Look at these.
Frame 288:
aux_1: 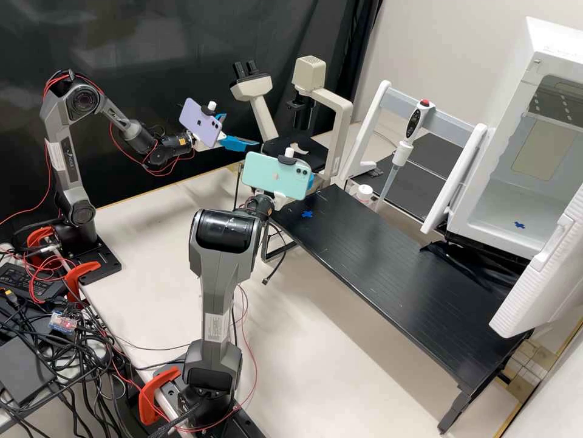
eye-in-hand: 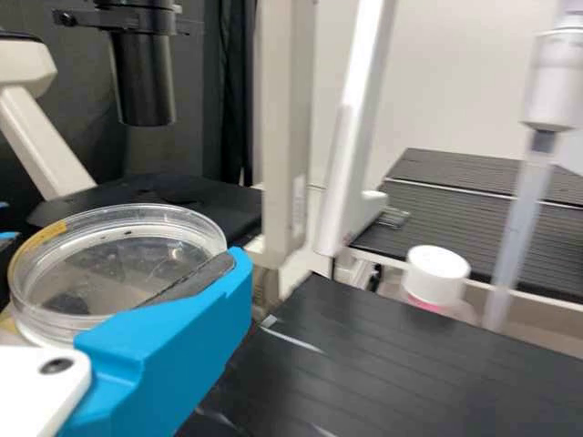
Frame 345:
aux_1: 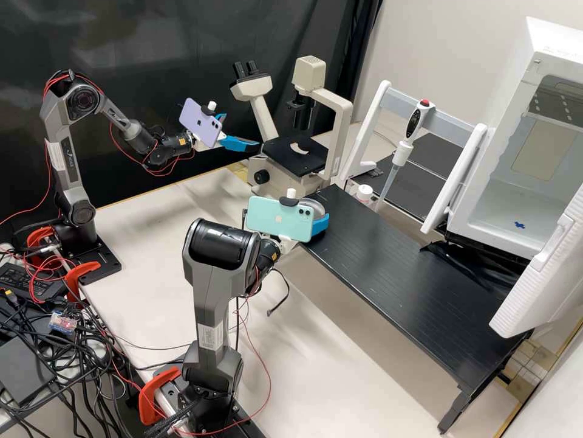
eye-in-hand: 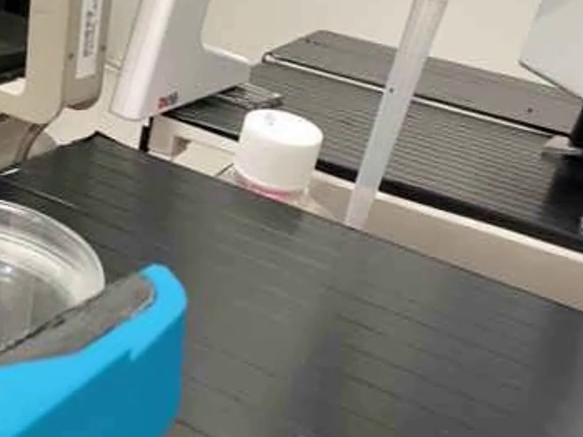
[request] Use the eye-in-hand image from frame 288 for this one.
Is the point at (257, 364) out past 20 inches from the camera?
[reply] no
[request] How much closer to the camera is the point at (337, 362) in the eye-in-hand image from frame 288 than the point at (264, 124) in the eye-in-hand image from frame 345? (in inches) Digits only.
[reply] 4.6
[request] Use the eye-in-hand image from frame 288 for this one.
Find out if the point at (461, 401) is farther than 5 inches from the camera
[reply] yes
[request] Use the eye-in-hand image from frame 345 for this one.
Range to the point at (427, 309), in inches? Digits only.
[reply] 10.6
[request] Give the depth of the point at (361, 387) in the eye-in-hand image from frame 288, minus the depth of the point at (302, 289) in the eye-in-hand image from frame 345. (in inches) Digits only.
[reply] -2.0
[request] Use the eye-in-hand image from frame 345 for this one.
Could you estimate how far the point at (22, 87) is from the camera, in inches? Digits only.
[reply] 14.4
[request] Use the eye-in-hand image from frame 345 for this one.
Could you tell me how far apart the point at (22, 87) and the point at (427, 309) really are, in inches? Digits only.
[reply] 8.9
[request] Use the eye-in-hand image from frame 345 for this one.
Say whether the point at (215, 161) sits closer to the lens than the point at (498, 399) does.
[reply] no
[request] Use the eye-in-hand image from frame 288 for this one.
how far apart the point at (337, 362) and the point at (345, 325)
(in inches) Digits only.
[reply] 1.4
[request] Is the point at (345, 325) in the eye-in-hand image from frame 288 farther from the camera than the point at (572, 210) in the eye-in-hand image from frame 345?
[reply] no
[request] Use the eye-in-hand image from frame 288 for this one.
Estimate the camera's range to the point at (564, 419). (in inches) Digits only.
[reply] 7.6
